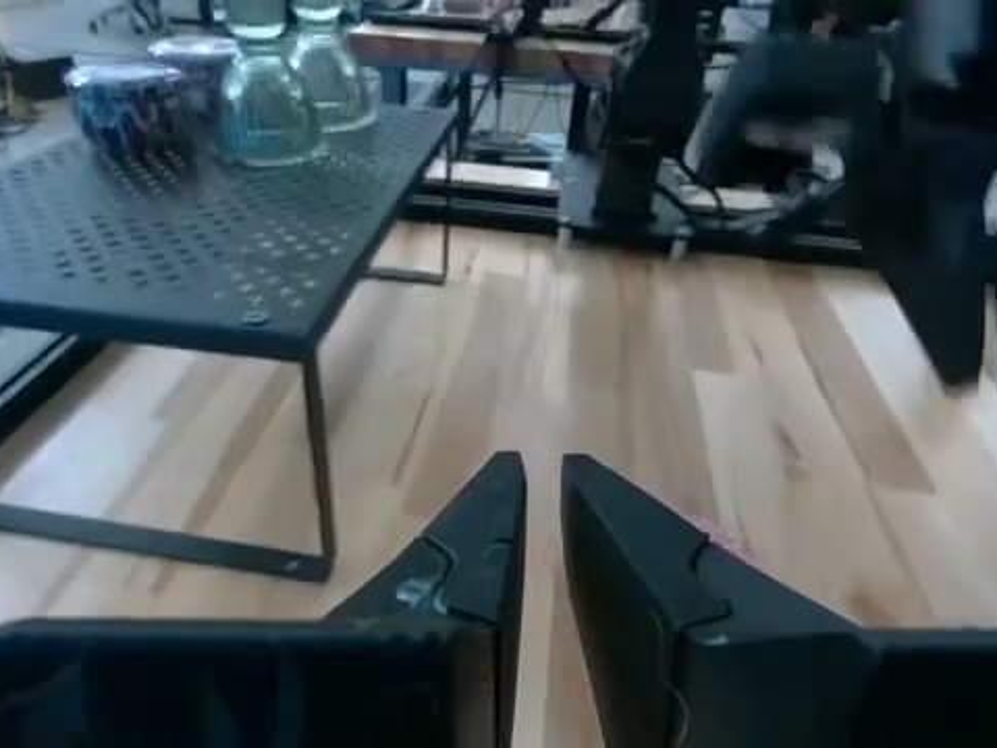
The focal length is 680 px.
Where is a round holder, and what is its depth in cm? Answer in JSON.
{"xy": [127, 96], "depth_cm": 36.6}
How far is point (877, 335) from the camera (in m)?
0.53
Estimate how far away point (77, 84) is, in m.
0.36
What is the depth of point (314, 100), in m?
0.43
